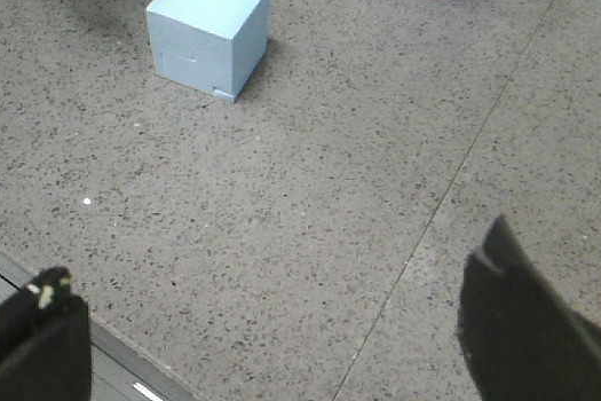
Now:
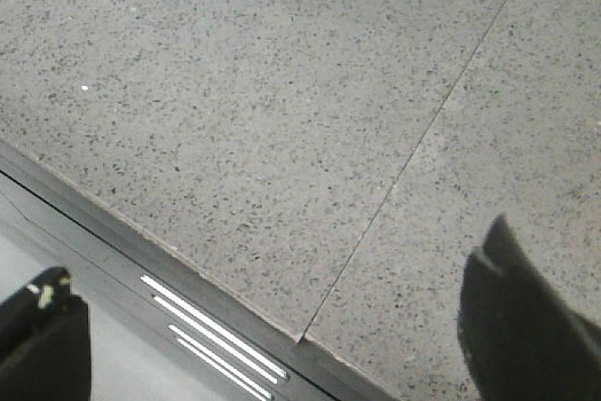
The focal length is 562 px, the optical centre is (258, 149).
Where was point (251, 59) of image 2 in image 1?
[247, 172]
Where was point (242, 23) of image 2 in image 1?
[239, 138]
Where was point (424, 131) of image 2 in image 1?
[415, 244]
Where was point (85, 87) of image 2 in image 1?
[87, 201]
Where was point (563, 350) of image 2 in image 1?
on the gripper
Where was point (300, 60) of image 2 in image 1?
[294, 173]
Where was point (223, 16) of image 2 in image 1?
[222, 131]
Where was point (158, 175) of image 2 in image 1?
[154, 290]
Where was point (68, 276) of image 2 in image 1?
on the gripper
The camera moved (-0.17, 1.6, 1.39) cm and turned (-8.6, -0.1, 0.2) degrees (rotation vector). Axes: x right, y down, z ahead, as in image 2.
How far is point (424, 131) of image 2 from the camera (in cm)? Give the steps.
Same point in image 1: (415, 244)
Lens distortion: small
Without the rotation = (415, 244) rotated by (8.6, 0.1, -0.2) degrees = (414, 158)
Disparity in y = 158 - 131 = 27 px
Pixels from centre = 158 - 149 = 9 px
Depth = (focal length * move down - pixels from centre * move ahead) / disparity = (562 * 1.6 - 9 * 1.39) / 27 = (899.2 - 12.51) / 27 = 886.69 / 27 = 32.8 cm
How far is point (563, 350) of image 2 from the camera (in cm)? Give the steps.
Same point in image 1: it moves with the camera, so can't triangulate
Depth by eye ≈ 8.0 cm
